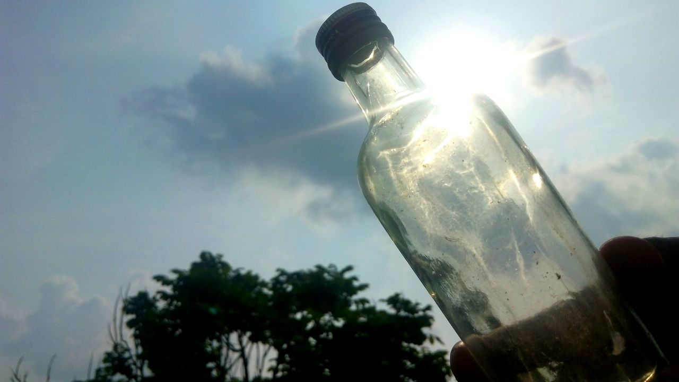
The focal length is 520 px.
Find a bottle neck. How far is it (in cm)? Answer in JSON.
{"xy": [380, 79], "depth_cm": 20.0}
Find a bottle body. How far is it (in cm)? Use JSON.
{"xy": [490, 234], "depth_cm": 16.3}
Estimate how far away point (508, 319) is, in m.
0.155
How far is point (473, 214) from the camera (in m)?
0.167
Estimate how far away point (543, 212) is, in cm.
16.5
